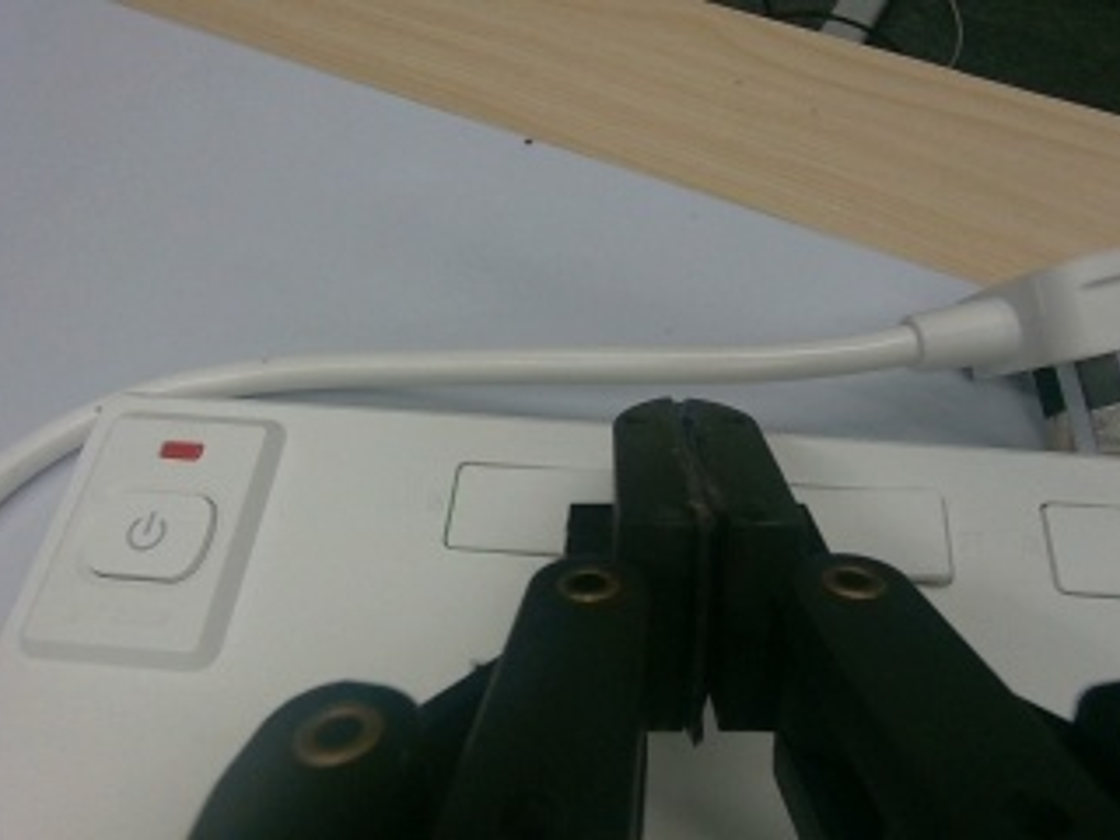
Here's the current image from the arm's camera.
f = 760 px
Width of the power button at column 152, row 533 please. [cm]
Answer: Something like 1.3 cm.
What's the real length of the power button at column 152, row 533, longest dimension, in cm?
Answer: Maybe 1.9 cm.
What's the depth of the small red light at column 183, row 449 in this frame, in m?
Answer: Looks like 0.118 m.
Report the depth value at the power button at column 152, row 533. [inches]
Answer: Roughly 4.4 in.
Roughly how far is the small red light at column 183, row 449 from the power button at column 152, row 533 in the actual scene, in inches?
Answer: The distance is about 0.5 in.
